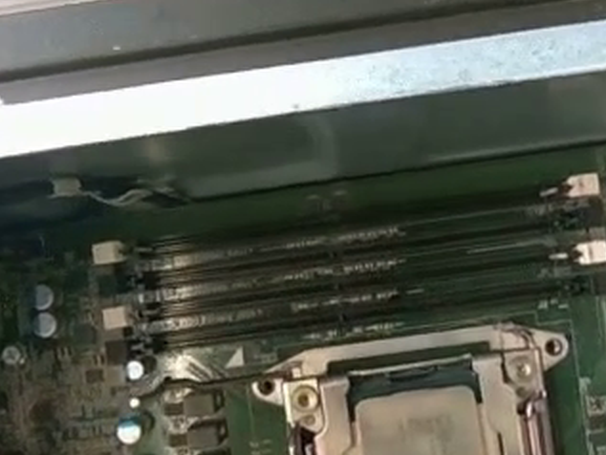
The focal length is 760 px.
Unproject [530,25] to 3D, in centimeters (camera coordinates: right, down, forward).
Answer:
(3.0, -2.6, 9.8)

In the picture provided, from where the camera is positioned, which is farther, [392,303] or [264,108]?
[392,303]

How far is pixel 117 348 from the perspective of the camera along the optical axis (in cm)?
23.4

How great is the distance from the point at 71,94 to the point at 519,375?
0.176 meters

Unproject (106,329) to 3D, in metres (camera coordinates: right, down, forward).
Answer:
(-0.060, 0.031, 0.235)

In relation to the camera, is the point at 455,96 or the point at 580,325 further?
the point at 580,325

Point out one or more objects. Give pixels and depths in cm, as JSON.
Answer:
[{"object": "cover", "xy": [425, 369], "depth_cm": 23.9}]

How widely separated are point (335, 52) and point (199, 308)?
16.1 cm

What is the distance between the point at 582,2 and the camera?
0.322 ft

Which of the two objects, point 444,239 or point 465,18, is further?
point 444,239

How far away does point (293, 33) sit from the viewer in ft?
0.328

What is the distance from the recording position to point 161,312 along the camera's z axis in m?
0.248

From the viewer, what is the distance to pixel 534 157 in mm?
239

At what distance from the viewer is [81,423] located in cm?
25.1

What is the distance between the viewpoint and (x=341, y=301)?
245 millimetres

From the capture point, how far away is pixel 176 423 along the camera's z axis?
24.8cm

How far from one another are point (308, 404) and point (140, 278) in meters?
0.067
